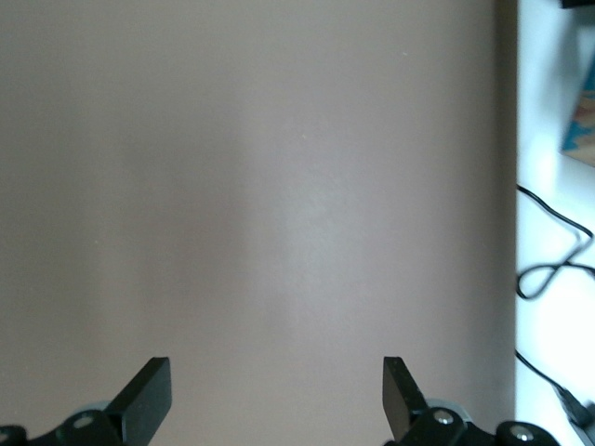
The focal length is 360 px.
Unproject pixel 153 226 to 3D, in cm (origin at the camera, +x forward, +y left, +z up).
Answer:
(44.1, 18.0, 0.1)

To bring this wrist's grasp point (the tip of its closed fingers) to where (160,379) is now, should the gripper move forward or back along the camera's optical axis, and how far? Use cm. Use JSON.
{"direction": "back", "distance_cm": 2.5}

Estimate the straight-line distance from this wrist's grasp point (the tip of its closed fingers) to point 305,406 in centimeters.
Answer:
35.0

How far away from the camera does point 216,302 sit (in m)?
0.452

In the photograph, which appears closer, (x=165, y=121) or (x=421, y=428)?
(x=421, y=428)

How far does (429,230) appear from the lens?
471mm

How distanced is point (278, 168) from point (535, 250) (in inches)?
14.34

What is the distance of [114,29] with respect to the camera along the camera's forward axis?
0.427 metres

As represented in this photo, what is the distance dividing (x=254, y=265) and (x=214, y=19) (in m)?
0.304

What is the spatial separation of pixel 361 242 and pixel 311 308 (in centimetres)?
10.6

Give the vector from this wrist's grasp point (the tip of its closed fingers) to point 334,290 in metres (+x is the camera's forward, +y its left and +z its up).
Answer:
(0.300, -0.054, -0.019)

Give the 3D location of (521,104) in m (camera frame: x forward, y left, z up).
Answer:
(0.471, -0.291, 0.162)

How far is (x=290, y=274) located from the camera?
45.8 centimetres

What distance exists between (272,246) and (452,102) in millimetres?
297

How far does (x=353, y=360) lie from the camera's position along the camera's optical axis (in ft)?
1.545

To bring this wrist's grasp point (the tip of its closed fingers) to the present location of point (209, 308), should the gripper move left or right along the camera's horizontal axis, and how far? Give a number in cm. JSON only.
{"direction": "left", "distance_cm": 10.4}

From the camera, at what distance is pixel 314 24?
0.445m

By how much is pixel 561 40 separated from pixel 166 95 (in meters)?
0.513

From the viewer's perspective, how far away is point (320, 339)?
46.6 centimetres

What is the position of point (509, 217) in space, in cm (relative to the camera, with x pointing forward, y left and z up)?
(47.9, -27.9, 1.2)

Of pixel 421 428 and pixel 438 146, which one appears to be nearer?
pixel 421 428

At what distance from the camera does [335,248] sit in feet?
1.514

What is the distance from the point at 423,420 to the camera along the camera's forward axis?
103 mm

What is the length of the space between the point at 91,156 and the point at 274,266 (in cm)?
25.9
